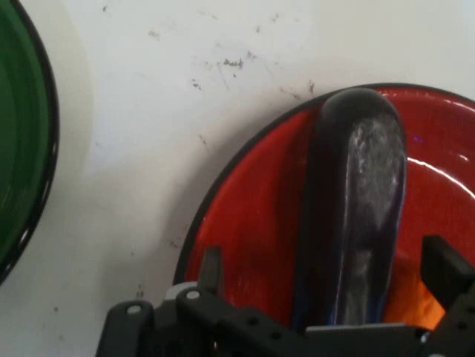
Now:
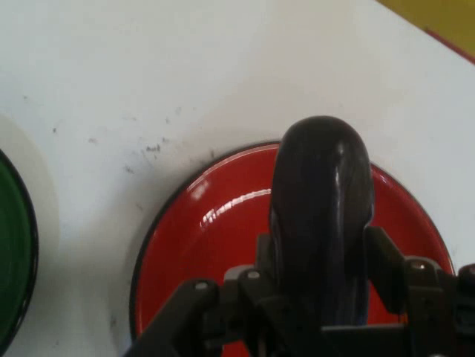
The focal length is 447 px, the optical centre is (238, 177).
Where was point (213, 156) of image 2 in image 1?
[312, 92]
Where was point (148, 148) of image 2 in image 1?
[226, 61]
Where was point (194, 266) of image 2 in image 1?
[267, 235]
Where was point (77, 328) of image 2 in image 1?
[93, 290]
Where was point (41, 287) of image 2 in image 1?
[51, 223]
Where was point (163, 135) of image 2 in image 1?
[249, 48]
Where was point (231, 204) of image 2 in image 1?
hidden
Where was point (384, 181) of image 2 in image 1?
out of view
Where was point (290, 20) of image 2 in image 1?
out of view
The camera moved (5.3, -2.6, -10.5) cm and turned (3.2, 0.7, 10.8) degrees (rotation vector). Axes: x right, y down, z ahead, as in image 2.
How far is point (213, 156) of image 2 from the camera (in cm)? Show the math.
Same point in image 1: (312, 92)
Lens distortion: small
Corrected for the turn = (312, 92) rotated by (-3.2, -0.7, -10.8) degrees = (291, 106)
Disparity in x = 291 - 213 = 78 px
Pixels from centre = 291 - 238 = 53 px
Depth = (focal length * move right - pixels from centre * move ahead) / disparity = (447 * 5.3 - 53 * (-10.5)) / 78 = (2369.1 - (-556.5)) / 78 = 2925.6 / 78 = 37.5 cm
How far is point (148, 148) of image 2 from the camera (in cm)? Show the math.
Same point in image 1: (226, 61)
Lens distortion: small
Corrected for the turn = (226, 61) rotated by (-3.2, -0.7, -10.8) degrees = (202, 92)
Disparity in y = 92 - 148 = -56 px
Pixels from centre = 92 - 177 = -85 px
Depth = (focal length * move down - pixels from centre * move ahead) / disparity = (447 * (-2.6) - (-85) * (-10.5)) / (-56) = (-1162.2 - 892.5) / (-56) = -2054.7 / (-56) = 36.7 cm
